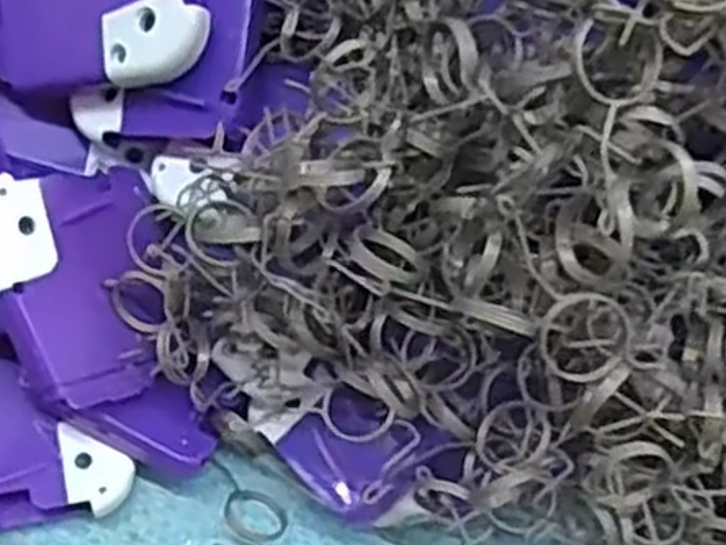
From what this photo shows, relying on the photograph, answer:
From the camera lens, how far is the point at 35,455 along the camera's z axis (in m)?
0.283

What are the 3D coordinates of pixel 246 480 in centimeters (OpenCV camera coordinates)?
(-3.5, 6.0, 30.2)

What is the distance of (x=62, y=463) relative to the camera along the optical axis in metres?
0.282

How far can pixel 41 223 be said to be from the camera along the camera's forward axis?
268 mm

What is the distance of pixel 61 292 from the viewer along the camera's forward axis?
0.879ft

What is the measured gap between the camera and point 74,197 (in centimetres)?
27.5

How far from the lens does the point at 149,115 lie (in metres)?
0.286

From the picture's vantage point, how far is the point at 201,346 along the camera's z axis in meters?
0.279

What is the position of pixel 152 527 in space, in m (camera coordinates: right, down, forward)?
(-0.061, 0.073, 0.292)

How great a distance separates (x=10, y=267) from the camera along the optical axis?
26.1 cm

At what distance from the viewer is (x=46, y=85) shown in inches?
11.19
